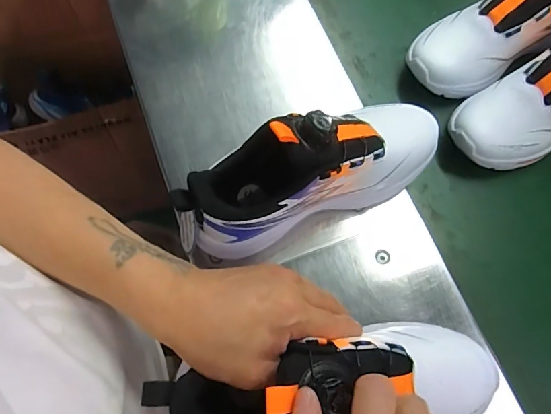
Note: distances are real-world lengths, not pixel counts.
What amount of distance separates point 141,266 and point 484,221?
0.377 m

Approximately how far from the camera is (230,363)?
26.9cm

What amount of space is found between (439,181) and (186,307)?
332 mm

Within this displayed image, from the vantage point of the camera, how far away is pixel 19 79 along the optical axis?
1.014 meters

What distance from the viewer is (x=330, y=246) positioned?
1.375 ft

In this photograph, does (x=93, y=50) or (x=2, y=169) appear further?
(x=93, y=50)

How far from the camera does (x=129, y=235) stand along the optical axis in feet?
0.998

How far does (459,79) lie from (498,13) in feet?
0.245

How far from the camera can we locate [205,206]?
321mm

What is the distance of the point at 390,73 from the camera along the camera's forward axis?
0.539m

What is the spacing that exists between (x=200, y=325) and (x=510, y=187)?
1.294 ft

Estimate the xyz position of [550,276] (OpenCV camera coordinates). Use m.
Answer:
(0.296, 0.075, 0.459)

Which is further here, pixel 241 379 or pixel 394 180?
pixel 394 180

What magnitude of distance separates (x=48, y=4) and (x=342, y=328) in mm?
938

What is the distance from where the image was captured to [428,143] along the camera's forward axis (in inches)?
16.21

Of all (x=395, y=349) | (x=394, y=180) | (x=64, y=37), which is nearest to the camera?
(x=395, y=349)

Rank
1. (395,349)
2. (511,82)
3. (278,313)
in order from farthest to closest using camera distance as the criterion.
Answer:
(511,82) → (395,349) → (278,313)

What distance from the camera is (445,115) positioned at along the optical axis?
1.700ft

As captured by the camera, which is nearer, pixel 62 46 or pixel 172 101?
pixel 172 101

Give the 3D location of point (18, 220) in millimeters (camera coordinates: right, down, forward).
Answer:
(-180, 9, 282)

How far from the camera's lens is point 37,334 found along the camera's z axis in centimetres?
25.2

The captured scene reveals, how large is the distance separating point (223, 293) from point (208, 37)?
1.170 feet

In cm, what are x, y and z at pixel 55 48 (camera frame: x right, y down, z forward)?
(-52.6, -37.7, 98.1)
